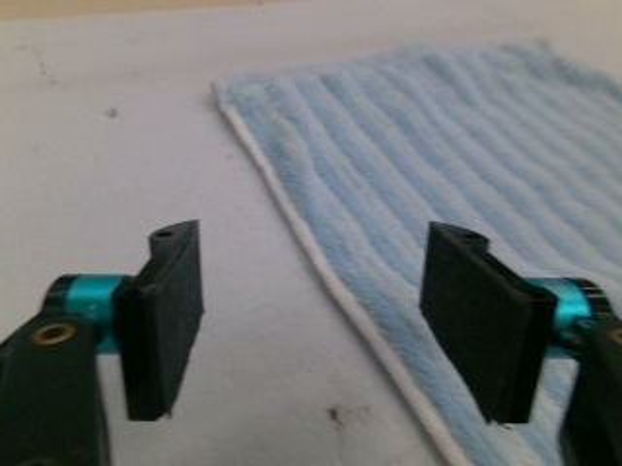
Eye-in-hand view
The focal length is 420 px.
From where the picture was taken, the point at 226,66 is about 227mm away.
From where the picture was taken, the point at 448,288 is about 94mm away.
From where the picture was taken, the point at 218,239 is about 154mm away.
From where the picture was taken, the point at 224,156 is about 183mm away.
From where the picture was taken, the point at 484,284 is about 82mm away.
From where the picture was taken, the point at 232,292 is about 142mm away.
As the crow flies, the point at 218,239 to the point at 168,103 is 85mm.
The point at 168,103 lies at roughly 197mm from the camera.
